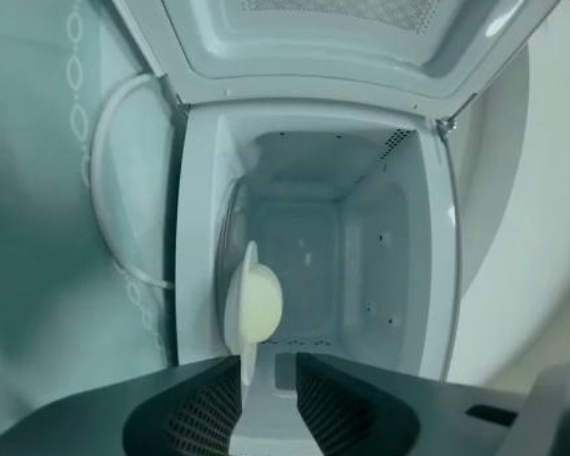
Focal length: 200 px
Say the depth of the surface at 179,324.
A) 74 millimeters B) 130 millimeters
B
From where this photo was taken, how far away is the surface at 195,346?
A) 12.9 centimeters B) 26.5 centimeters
A
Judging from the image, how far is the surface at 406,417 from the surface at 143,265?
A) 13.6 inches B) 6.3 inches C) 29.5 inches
B
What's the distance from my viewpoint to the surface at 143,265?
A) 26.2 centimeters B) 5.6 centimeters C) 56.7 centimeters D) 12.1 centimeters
D
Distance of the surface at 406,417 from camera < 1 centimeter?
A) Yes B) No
B
